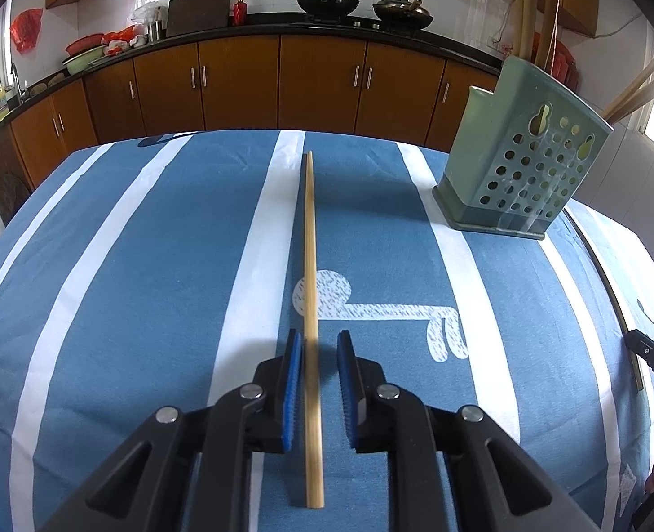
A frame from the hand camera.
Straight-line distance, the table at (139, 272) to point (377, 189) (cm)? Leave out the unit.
18.8

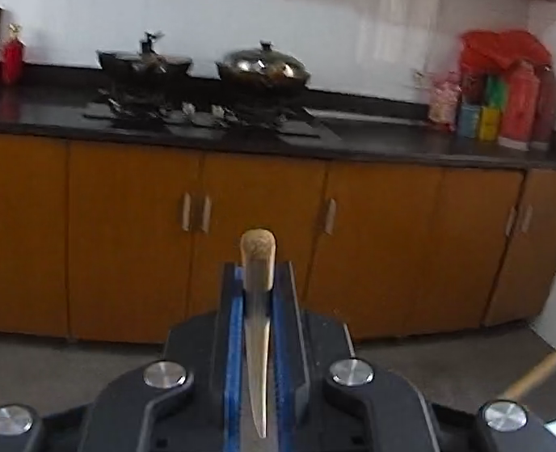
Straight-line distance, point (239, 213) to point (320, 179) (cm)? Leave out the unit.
25.8

